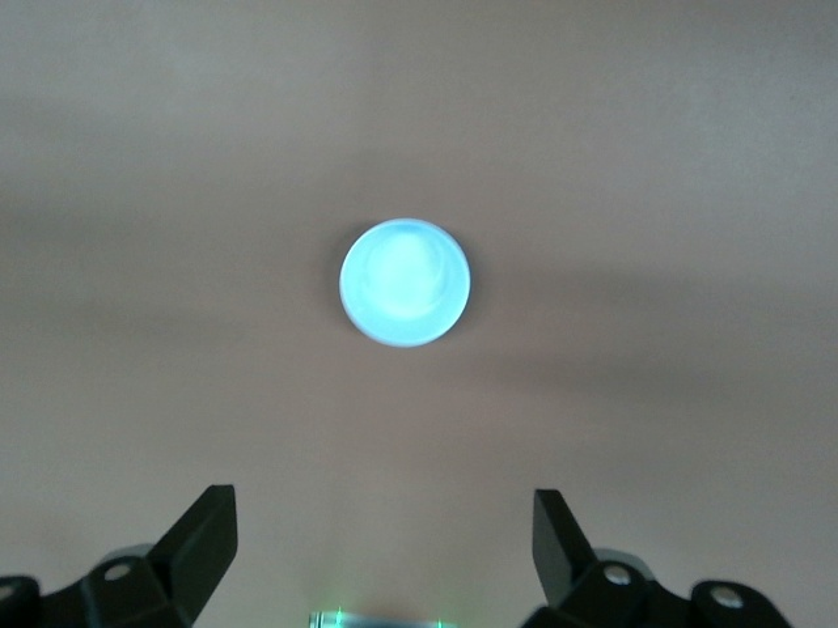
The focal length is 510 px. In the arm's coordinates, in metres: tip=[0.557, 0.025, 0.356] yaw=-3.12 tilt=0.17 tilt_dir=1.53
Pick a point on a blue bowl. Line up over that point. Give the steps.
Blue bowl: at (406, 280)
Where the gripper would land: (411, 272)
Error right in the picture ≈ -0.005 m
Error up in the picture ≈ -0.008 m
Picture right, in the arm's axes = (cos(yaw), sin(yaw)) = (cos(-3.12), sin(-3.12)) = (-1.000, -0.022)
Picture up, in the arm's axes = (-sin(yaw), cos(yaw)) = (0.022, -1.000)
Move = error right × picture right + error up × picture up = -0.005 × (-1.000, -0.022) + (-0.008) × (0.022, -1.000) = (0.005, 0.008) m
Target = tip + move = (0.557, 0.025) + (0.005, 0.008) = (0.562, 0.033) m
Length of the move = √(0.005² + 0.008²) = 0.009 m
Already lined up (within 0.02 m)? 0.009 < 0.02, so yes
